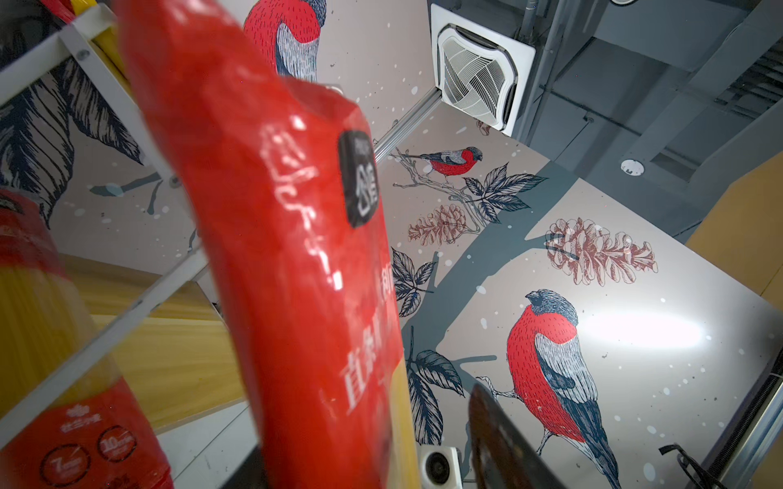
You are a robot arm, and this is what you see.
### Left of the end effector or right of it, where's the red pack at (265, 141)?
left

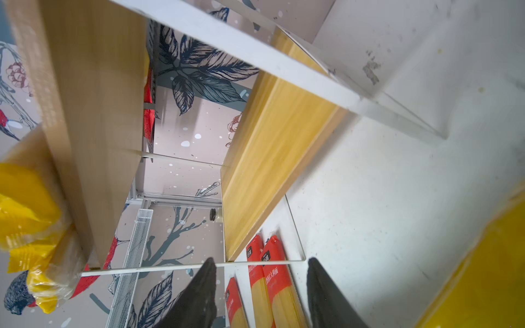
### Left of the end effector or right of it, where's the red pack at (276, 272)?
right

